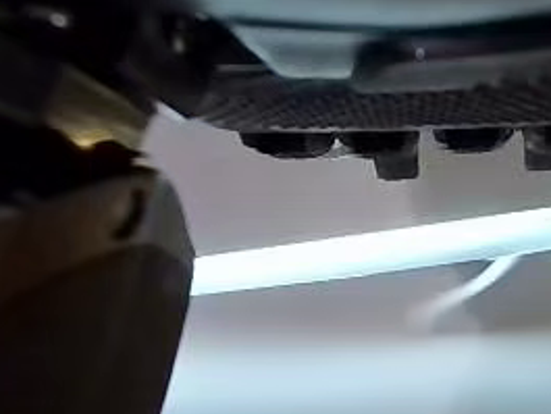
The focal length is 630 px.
### I need to know if the spot at (481,61) is closer than 100 mm to the camera. Yes or no?
yes

### I need to know if the spot at (200,40) is closer than 40 mm to the camera. Yes or no?
no

### I need to know if the spot at (502,277) is closer than 400 mm to the camera. Yes or no?
no

### I need to know if the spot at (445,363) is closer than 1000 mm to the camera. Yes or no?
yes

### I need to know if the spot at (146,311) is closer than 42 mm to the camera. Yes or no?
no

